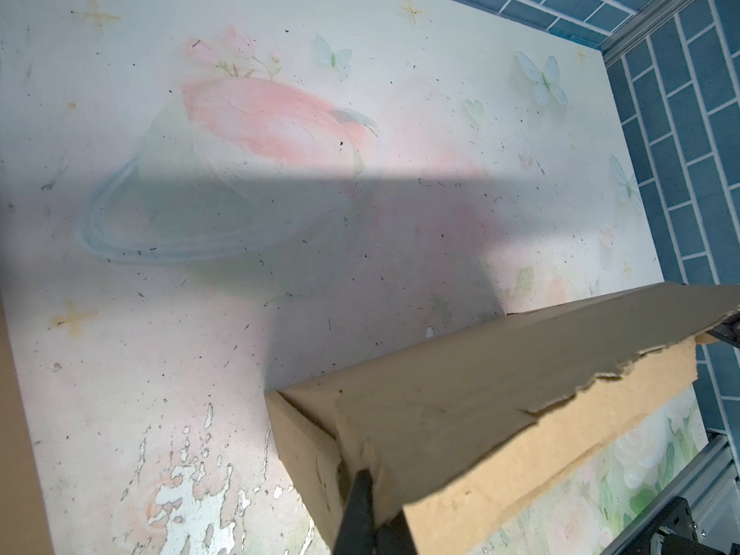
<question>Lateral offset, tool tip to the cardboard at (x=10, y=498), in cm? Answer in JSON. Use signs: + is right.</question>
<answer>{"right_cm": -19.4}</answer>
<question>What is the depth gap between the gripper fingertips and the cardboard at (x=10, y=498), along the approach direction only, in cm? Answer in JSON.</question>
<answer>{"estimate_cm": 4.7}</answer>
